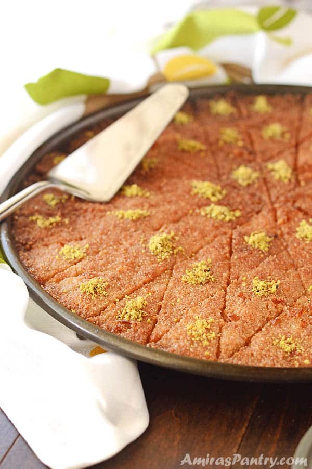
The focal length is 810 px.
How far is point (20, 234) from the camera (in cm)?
51.3
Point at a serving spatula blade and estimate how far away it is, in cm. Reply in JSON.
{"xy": [119, 146], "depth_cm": 56.5}
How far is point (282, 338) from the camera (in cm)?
45.1
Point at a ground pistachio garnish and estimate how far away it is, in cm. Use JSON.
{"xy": [220, 212], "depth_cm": 52.8}
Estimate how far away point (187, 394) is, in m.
0.454
